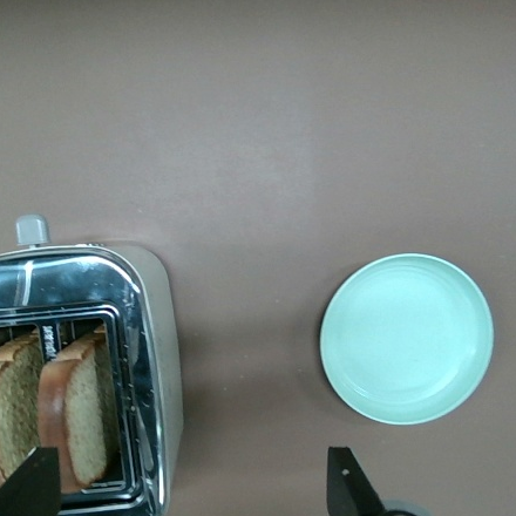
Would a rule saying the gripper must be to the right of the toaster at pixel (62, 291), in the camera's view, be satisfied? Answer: Yes
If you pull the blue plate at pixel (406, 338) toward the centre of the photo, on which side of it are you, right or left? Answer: Left
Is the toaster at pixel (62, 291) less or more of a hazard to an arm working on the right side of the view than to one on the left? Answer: Less
